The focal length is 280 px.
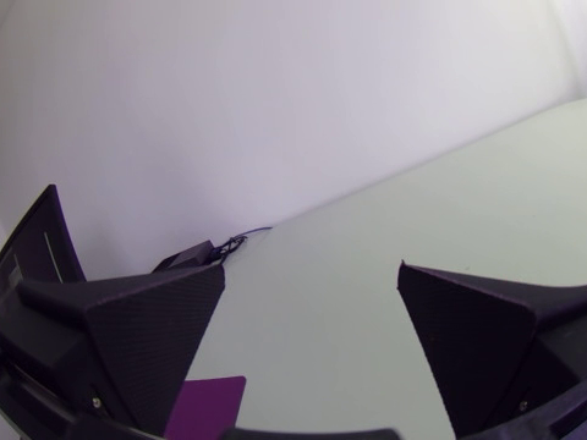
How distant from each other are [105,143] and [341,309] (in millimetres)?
975

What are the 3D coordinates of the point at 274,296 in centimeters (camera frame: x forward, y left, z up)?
(51.1, 3.6, -14.4)

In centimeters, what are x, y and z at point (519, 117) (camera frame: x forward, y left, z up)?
(62.2, -71.7, 31.1)

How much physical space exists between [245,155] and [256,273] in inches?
13.93

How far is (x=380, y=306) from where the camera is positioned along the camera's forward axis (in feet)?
1.160

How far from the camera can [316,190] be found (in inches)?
31.97

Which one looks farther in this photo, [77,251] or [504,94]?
[77,251]

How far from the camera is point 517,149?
49.6 cm

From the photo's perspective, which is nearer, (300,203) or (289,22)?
(289,22)

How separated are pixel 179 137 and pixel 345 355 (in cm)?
76.7

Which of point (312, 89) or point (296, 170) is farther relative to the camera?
point (296, 170)

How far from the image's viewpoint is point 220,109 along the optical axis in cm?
74.4

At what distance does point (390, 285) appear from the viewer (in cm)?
38.0

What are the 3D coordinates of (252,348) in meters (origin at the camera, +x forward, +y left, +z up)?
(0.398, 0.065, -0.202)

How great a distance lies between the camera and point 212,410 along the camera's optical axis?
0.993 ft

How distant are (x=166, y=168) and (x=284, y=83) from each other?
0.467 m

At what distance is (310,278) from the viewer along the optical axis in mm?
511

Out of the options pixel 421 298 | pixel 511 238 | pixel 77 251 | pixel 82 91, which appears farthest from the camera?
pixel 77 251

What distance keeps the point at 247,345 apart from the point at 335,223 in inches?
14.59

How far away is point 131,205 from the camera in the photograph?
3.028 feet

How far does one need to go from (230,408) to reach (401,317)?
0.252 meters

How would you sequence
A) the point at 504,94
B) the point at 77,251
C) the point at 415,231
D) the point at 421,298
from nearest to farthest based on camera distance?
the point at 421,298 → the point at 415,231 → the point at 504,94 → the point at 77,251

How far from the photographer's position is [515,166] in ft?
1.467
